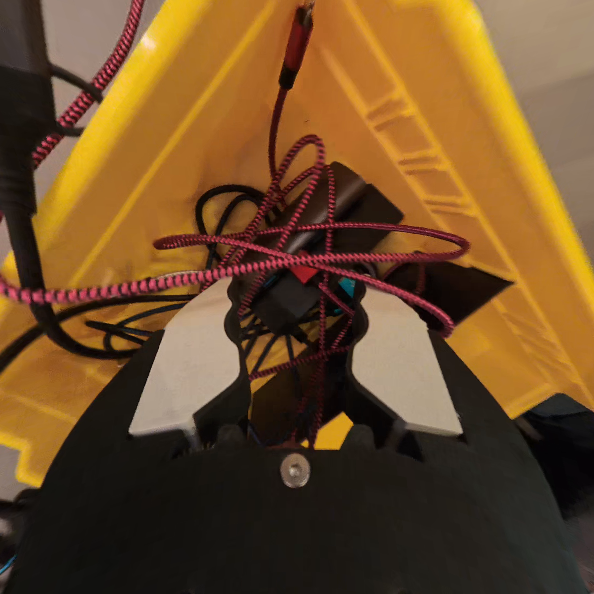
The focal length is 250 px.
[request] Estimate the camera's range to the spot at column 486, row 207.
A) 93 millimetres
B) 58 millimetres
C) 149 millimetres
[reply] A
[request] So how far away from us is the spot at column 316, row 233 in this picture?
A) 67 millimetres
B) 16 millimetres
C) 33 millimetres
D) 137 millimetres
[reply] D
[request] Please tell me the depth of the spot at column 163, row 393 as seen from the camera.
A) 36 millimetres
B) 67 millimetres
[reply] B
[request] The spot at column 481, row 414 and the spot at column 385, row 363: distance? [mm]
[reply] 25 millimetres
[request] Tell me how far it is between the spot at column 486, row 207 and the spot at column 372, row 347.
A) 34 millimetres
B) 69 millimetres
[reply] B
